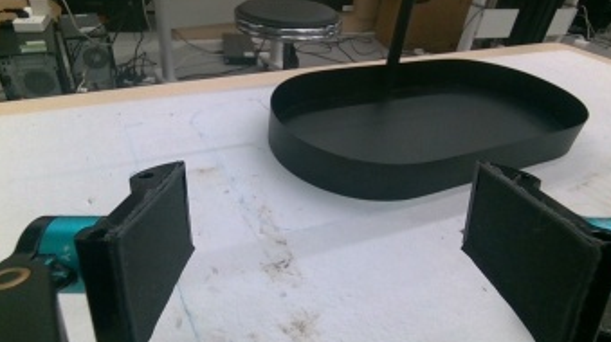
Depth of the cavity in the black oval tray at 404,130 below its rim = 29mm
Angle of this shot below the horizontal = 35 degrees
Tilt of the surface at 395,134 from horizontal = 2 degrees
